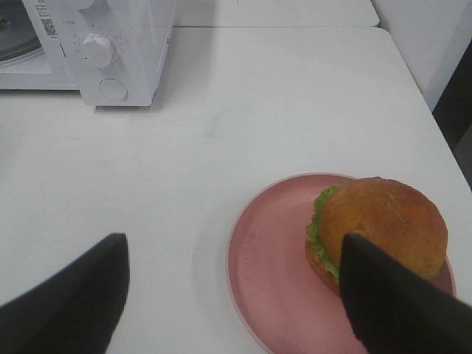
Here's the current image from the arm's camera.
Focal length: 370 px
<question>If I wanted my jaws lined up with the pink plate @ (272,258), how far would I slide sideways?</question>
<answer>right 41 mm</answer>
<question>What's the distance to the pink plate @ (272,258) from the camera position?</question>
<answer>about 374 mm</answer>
